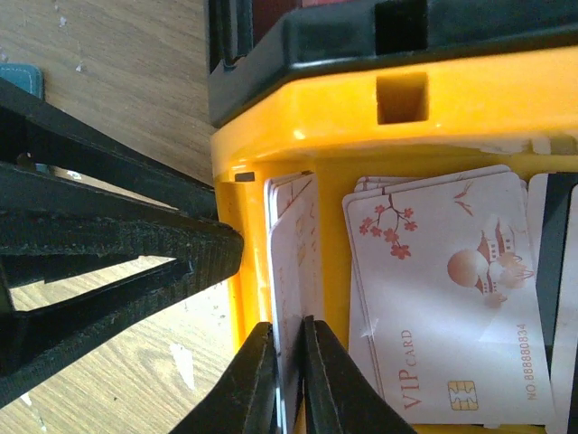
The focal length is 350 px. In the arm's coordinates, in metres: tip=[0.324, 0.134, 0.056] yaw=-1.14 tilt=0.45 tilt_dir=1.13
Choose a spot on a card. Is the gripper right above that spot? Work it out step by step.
Card: pixel (442, 249)
Where the gripper would land: (292, 340)
Error right in the image ≈ 0.041 m
Error up in the image ≈ 0.020 m
Image right, in the arm's axes = (cos(yaw), sin(yaw)) = (cos(-1.14), sin(-1.14)) = (0.418, -0.909)
Image up, in the arm's axes = (-sin(yaw), cos(yaw)) = (0.909, 0.418)
Move = error right × image right + error up × image up = 0.041 × (0.418, -0.909) + 0.020 × (0.909, 0.418) = (0.035, -0.029) m
Goal = tip + move = (0.324, 0.134) + (0.035, -0.029) = (0.359, 0.105) m
Distance to move = √(0.035² + (-0.029)²) = 0.045 m
Lined up (within 0.02 m)? 0.045 ≥ 0.02, so no
